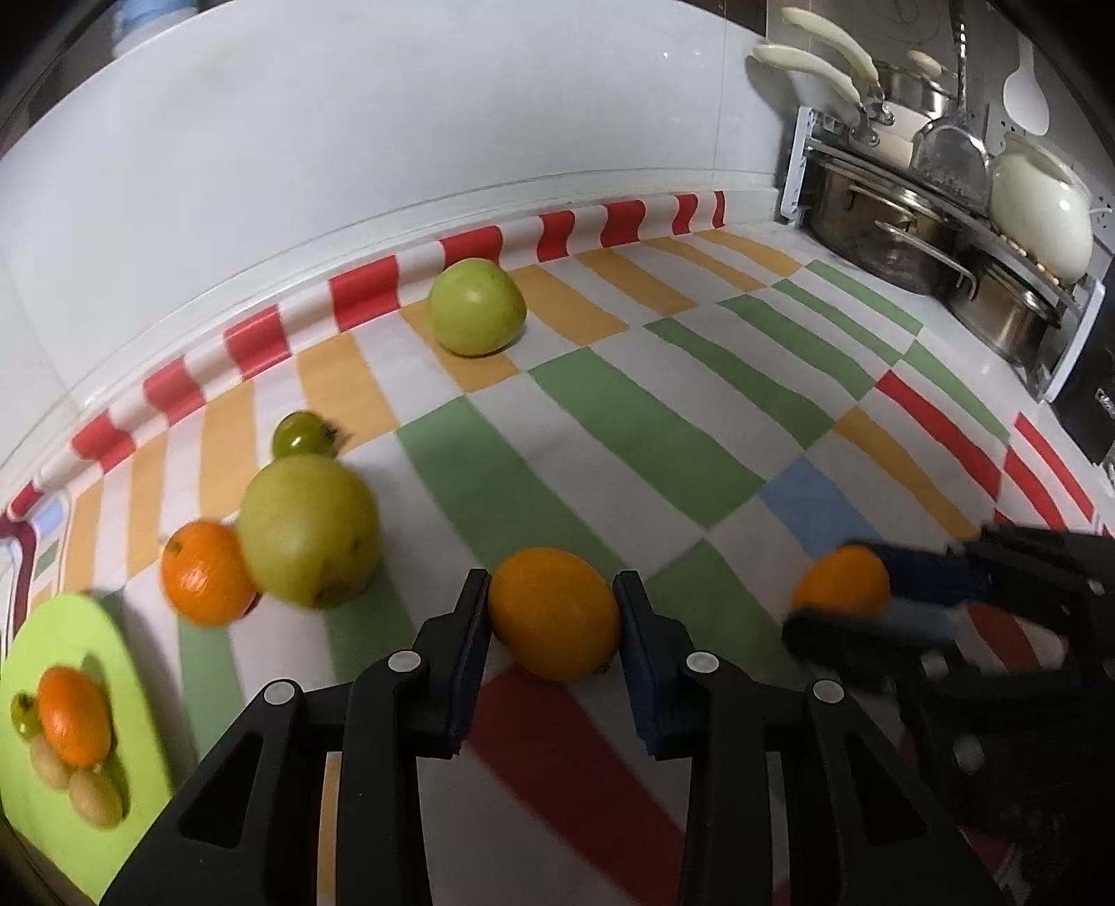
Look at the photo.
- Reading the photo as a north-up map, which of the pale green apple or the large orange at (551, 608) would you reach first when walking in from its northern edge? Return JSON.
- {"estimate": "the pale green apple"}
- With a gradient filter shading the upper part of the frame, which of the pale green apple or the large orange at (551, 608) receives heavier shading? Return JSON.
- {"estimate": "the pale green apple"}
